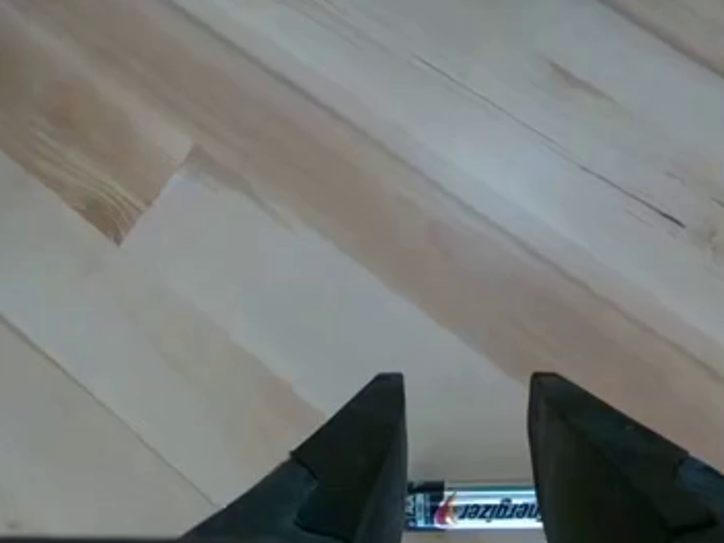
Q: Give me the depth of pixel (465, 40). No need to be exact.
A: The depth is 217 mm.
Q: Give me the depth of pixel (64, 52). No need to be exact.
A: The depth is 248 mm.
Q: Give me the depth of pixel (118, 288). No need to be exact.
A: The depth is 229 mm.
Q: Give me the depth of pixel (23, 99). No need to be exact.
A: The depth is 248 mm.
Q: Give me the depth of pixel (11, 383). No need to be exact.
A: The depth is 232 mm.
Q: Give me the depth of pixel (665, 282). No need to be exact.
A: The depth is 192 mm.
